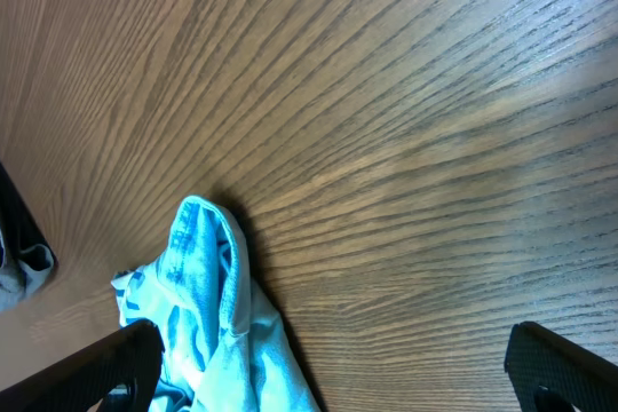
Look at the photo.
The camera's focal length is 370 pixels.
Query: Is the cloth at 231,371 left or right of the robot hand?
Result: Left
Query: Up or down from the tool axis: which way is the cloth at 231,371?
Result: Down
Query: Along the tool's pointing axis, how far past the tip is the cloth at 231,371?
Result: 9.6 centimetres
